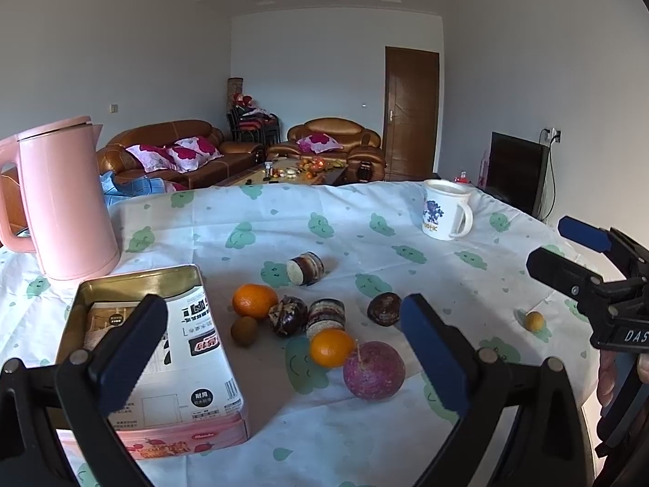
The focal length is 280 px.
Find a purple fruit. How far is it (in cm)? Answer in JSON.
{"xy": [376, 367], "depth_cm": 17.5}
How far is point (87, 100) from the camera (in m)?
2.057
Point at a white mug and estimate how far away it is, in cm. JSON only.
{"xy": [447, 207], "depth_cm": 44.1}
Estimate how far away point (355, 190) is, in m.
0.560
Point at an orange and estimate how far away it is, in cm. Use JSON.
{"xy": [253, 300], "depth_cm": 27.0}
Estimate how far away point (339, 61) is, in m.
3.867
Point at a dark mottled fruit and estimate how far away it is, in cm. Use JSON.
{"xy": [383, 309], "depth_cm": 27.4}
